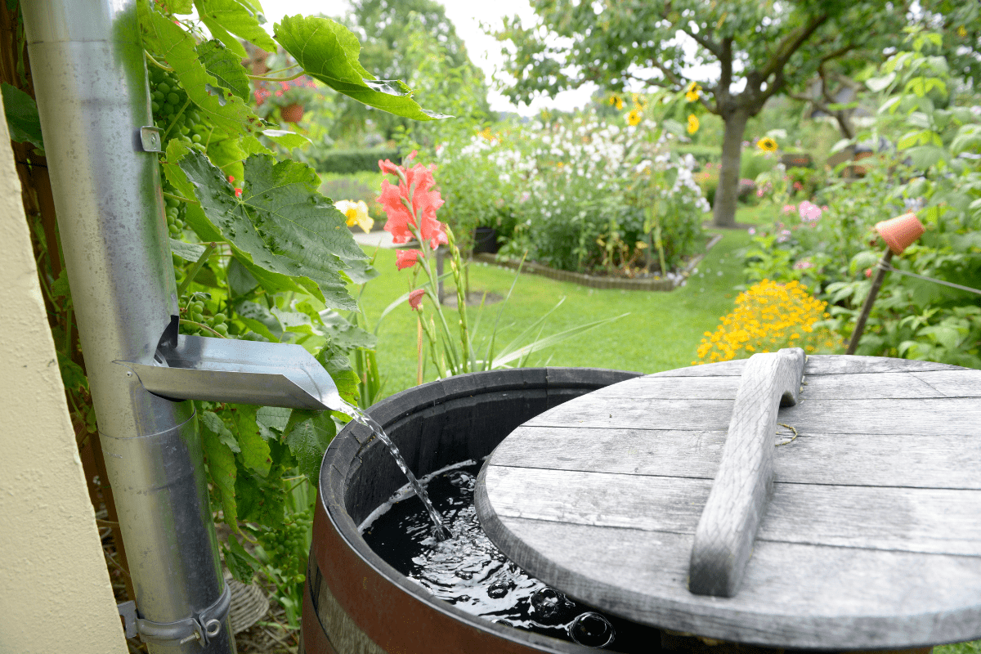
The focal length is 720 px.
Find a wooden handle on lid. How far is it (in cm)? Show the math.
Location: (742, 473)
Edges: (707, 593), (780, 350)
Apparent size = √((780 − 707)² + (593 − 350)²) = 254 px
Actual size ≈ 32.2 cm
Distance from the camera = focal length × actual size ÷ apparent size = 720 × 32.2 ÷ 254 = 91.3 cm
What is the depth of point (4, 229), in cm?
87.8
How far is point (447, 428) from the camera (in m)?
1.33
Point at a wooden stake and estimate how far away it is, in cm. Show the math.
Location: (869, 301)
Edges: (848, 353), (889, 249)
Apparent size = √((889 − 848)² + (353 − 249)²) = 112 px
Actual size ≈ 33.5 cm
Distance from the camera = focal length × actual size ÷ apparent size = 720 × 33.5 ÷ 112 = 215.4 cm
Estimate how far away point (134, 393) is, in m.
0.99
